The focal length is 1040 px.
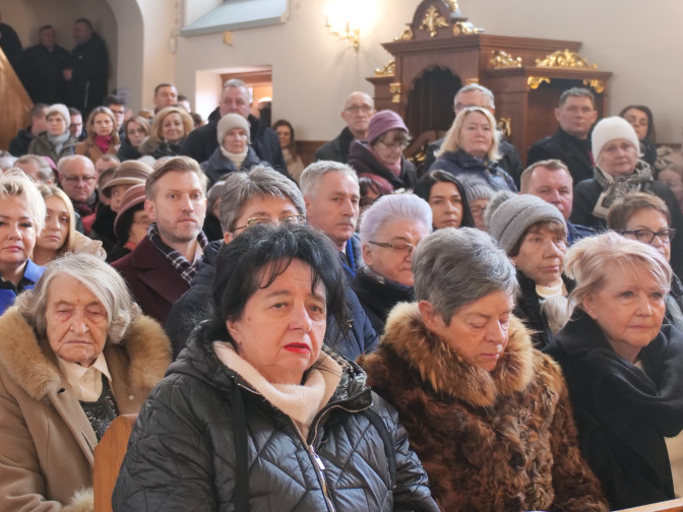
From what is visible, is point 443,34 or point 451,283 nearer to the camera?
point 451,283

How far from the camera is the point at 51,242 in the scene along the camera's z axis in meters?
3.53

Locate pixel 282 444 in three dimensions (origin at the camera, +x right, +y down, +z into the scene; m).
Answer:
(-0.10, 0.30, 1.68)

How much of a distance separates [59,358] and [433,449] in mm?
881

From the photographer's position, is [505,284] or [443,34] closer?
[505,284]

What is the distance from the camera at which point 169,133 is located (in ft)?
19.8

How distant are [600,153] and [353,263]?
1657 mm

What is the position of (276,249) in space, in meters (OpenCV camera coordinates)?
(-0.11, -0.01, 1.77)

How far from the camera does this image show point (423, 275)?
7.19 ft

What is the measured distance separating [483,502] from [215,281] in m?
0.69

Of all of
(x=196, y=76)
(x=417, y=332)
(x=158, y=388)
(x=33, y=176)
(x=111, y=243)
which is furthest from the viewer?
(x=196, y=76)

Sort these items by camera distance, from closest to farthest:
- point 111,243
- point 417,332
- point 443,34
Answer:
point 417,332
point 111,243
point 443,34

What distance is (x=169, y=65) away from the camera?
11.1 m

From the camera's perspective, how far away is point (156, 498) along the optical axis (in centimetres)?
160

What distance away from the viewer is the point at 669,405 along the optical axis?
2303 millimetres

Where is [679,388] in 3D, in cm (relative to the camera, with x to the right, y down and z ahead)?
(74, 29, 236)

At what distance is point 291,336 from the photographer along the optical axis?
1.74 m

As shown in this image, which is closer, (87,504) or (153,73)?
(87,504)

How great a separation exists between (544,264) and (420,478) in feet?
4.52

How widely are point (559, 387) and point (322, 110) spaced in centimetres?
743

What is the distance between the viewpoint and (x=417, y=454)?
6.68 ft

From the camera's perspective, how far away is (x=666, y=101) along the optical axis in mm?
6771

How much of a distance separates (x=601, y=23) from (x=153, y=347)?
547 centimetres
